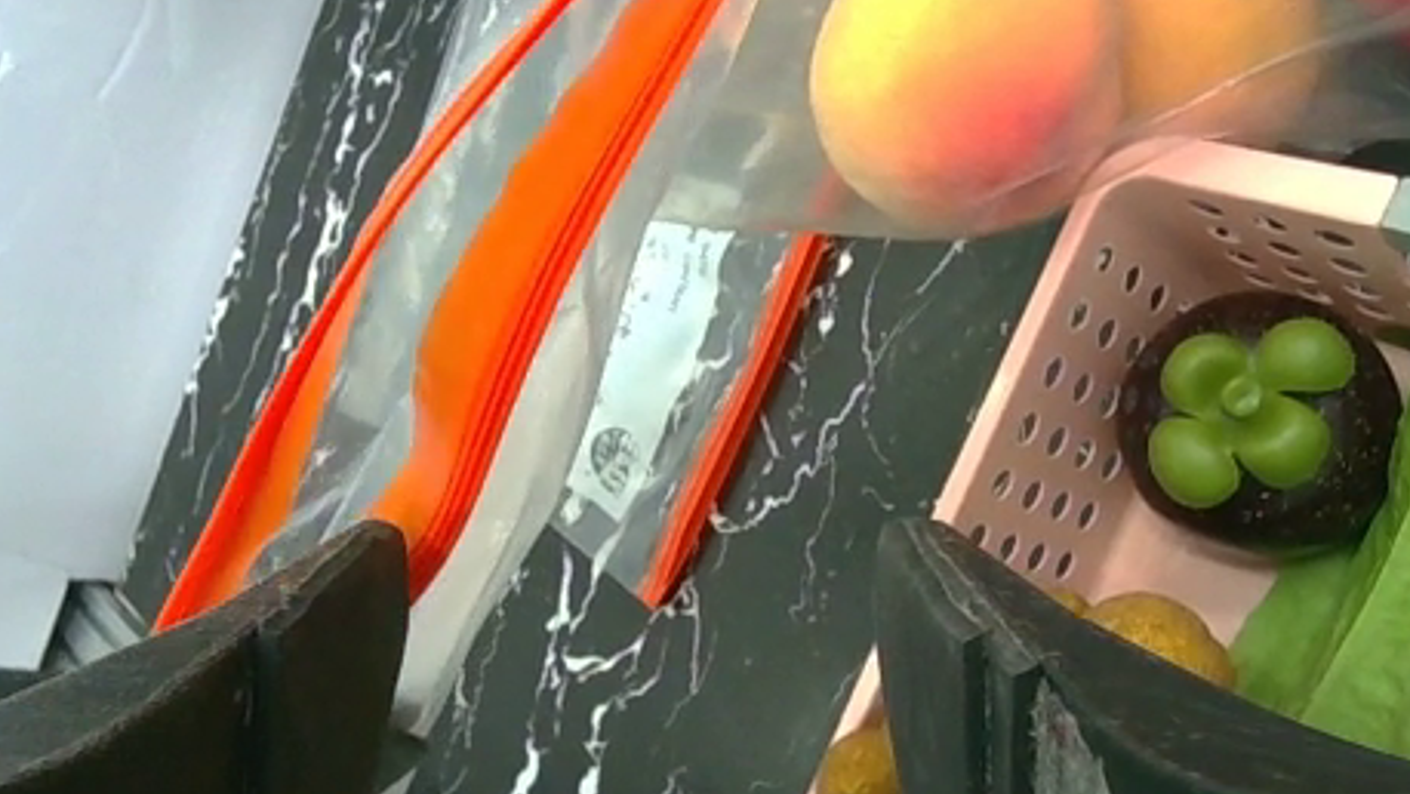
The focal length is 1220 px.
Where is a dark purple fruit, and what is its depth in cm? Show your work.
Position in the image: (1263, 404)
Opposite edges: (1235, 542), (1281, 294)
Apparent size = sqrt((1281 - 1235)^2 + (542 - 294)^2) = 252 px
Actual size ≈ 5.9 cm
Distance from the camera = focal length * actual size / apparent size = 1220 * 5.9 / 252 = 28.6 cm
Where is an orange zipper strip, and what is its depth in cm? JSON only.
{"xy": [798, 275], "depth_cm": 43.4}
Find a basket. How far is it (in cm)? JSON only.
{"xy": [1214, 220], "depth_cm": 28.0}
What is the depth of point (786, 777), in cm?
39.8
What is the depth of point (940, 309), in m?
0.398
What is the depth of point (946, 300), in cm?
39.7
